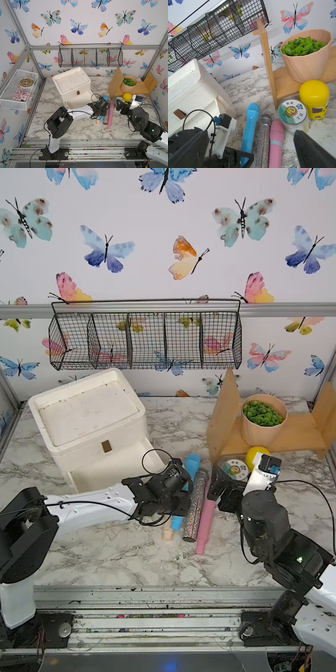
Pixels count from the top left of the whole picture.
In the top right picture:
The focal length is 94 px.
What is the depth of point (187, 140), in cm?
15.1
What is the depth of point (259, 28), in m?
0.247
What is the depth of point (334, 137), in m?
0.270
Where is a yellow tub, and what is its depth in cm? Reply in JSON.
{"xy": [314, 97], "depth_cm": 25.6}
